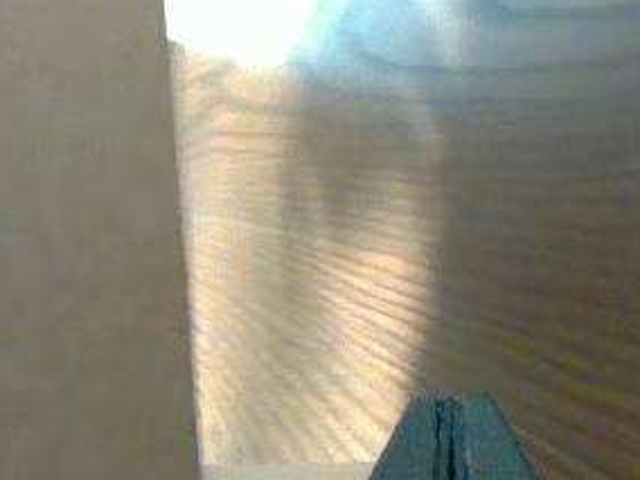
Work out how far the spot at pixel (341, 251) is from the camera's viewpoint.
[A] 76.0 cm
[B] 34.8 cm

B

From this vantage point, how far off is the spot at pixel (411, 221)?
[A] 28.5 cm
[B] 13.8 cm
[C] 6.7 cm

A

Depth estimate for the spot at pixel (442, 170), please.
[A] 26.5 cm
[B] 5.6 cm
[C] 12.2 cm

A

From the spot at pixel (456, 61), how far is the spot at pixel (636, 32)?
[A] 9.3 cm
[B] 5.8 cm
[C] 23.9 cm
[D] 14.9 cm

A

What's the z-distance of the spot at pixel (334, 316) from the camera?
[A] 70.3 cm
[B] 17.2 cm
[C] 8.5 cm
[D] 34.8 cm

D

closer to camera: the spot at pixel (636, 32) or the spot at pixel (456, 61)?
[A] the spot at pixel (636, 32)
[B] the spot at pixel (456, 61)

A

Please estimate how far the spot at pixel (499, 109) lies from the spot at pixel (334, 316).
[A] 14.7 cm
[B] 9.2 cm
[C] 5.7 cm
[D] 3.6 cm

A

How far from the camera would you say the spot at pixel (499, 109) is?
[A] 10.9 cm
[B] 23.5 cm
[C] 5.1 cm

B

